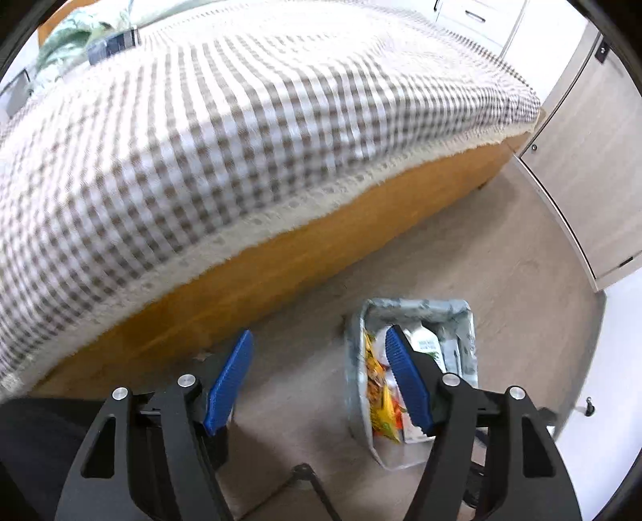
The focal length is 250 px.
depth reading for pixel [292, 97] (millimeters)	120
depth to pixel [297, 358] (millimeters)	470
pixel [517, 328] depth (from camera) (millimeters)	529
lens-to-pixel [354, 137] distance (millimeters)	157
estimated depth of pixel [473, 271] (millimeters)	586
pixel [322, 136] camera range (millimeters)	143
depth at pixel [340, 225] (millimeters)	269
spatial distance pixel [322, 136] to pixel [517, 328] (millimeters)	731
